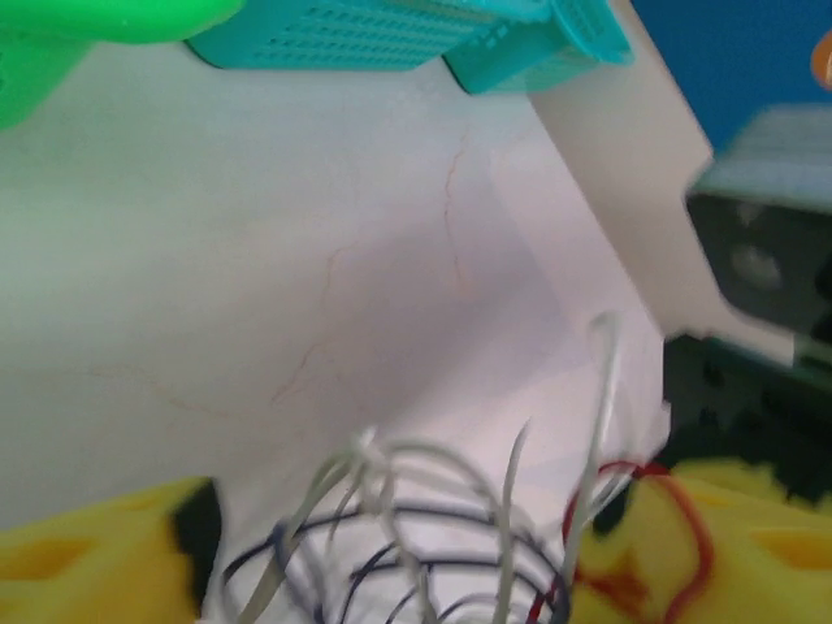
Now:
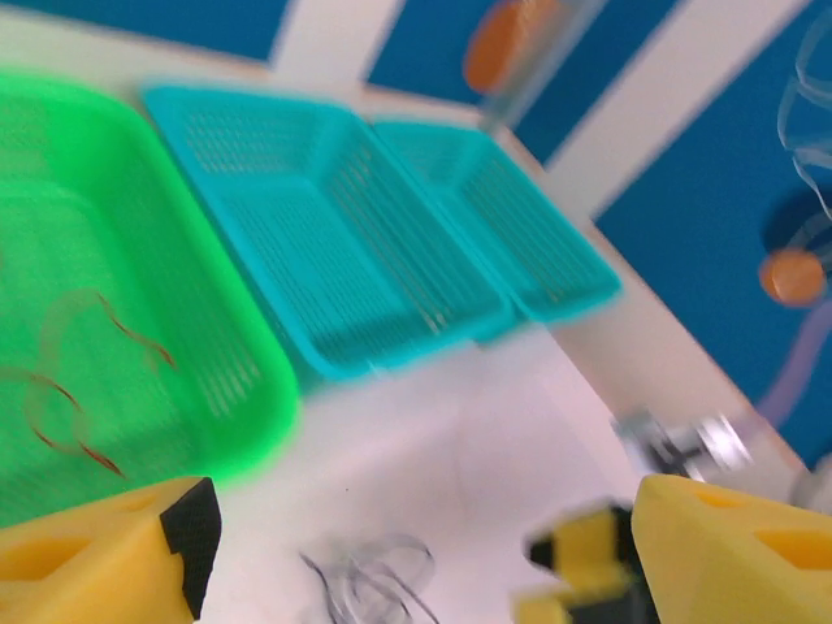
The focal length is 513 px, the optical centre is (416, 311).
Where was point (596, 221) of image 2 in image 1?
out of view
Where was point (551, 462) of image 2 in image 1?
[545, 249]
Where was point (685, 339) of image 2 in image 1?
[692, 132]
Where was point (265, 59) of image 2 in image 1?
out of view
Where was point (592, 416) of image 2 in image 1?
[576, 210]
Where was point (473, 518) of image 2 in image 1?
[472, 297]
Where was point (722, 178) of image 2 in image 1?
out of view
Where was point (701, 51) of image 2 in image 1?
out of view
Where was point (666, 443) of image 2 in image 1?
out of view
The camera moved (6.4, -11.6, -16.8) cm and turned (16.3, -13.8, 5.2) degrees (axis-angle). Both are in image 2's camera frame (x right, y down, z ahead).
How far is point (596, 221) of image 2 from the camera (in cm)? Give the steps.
In image 1: out of view, so can't triangulate
Depth ≈ 74.8 cm
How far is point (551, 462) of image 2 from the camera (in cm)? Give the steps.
In image 1: (545, 249)
Lens distortion: small
Corrected for the turn = (545, 249) rotated by (-16.3, 13.8, -5.2) degrees = (689, 379)
Parallax in x = 689 - 551 = 138 px
Pixels from centre = 689 - 416 = 273 px
Depth = (focal length * move right - pixels from centre * move ahead) / parallax = (513 * 6.4 - 273 * (-16.8)) / 138 = (3283.2 - (-4586.4)) / 138 = 7869.6 / 138 = 57.0 cm
